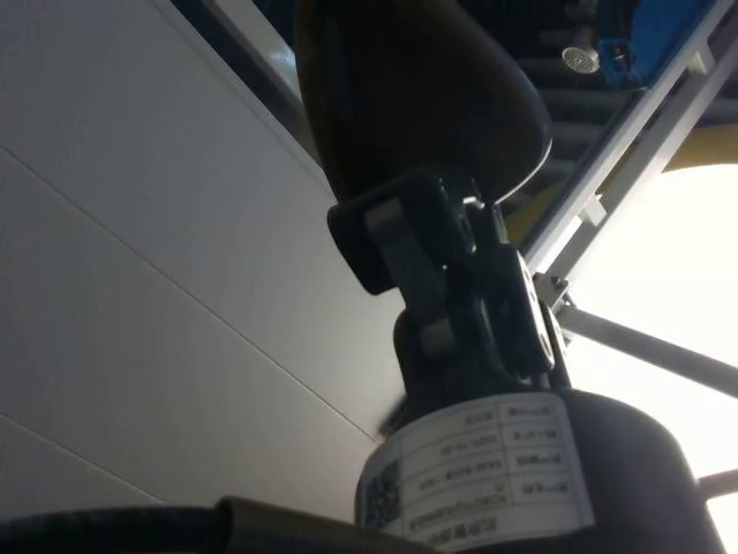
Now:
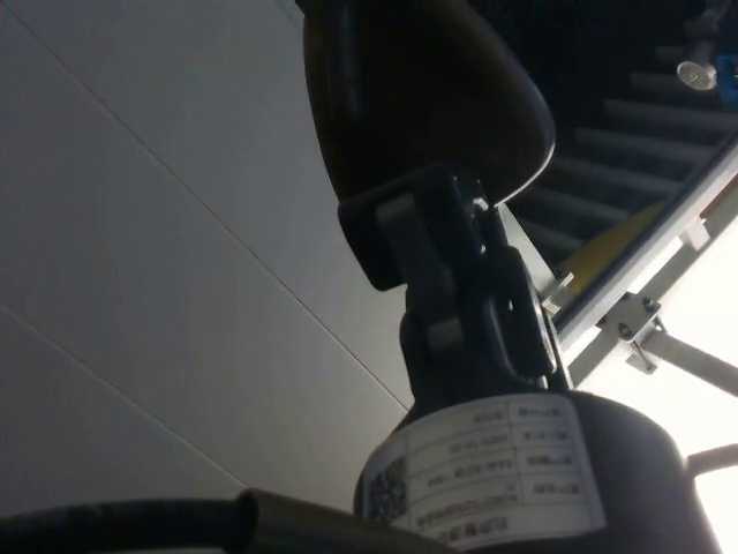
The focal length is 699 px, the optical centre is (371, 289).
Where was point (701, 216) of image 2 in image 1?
[597, 193]
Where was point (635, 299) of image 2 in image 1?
[544, 278]
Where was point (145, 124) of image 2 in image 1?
[38, 151]
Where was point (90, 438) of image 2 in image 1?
[12, 482]
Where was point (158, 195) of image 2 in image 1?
[59, 223]
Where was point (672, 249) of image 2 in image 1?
[573, 227]
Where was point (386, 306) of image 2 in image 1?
[309, 311]
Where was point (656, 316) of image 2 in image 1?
[565, 293]
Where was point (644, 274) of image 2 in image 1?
[550, 253]
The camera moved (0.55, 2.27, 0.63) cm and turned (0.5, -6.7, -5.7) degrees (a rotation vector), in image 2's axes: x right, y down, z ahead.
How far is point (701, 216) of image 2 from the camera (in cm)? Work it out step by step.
Same point in image 1: (597, 193)
Lens distortion: small
Without the rotation = (597, 193) rotated by (-0.5, 6.7, 5.7) degrees = (700, 223)
Shift in y = 223 - 216 = 7 px, too small to triangulate
Estimated depth ≈ 224.7 cm
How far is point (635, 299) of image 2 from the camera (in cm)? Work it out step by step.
Same point in image 1: (544, 278)
Lens distortion: small
Without the rotation = (544, 278) rotated by (-0.5, 6.7, 5.7) degrees = (634, 306)
Shift in y = 306 - 299 = 7 px, too small to triangulate
Estimated depth ≈ 229.1 cm
